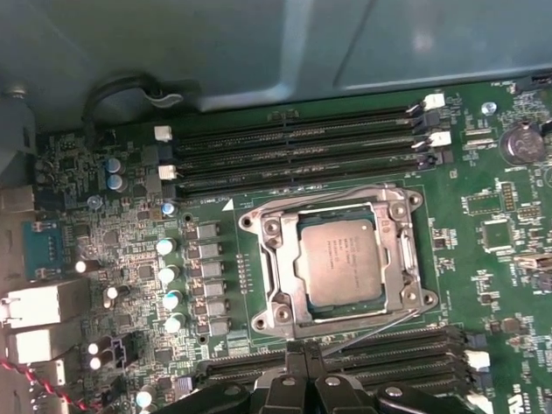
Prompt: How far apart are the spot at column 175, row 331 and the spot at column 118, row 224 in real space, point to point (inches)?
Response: 2.6

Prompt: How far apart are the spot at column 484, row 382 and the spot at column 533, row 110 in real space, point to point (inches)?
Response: 6.1

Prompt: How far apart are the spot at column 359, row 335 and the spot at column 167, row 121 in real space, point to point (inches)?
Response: 6.3

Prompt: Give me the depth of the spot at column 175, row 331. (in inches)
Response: 7.0

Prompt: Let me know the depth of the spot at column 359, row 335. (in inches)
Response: 7.4

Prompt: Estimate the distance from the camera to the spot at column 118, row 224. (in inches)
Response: 7.5

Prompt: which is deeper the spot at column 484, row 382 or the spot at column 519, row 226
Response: spot at column 519, row 226

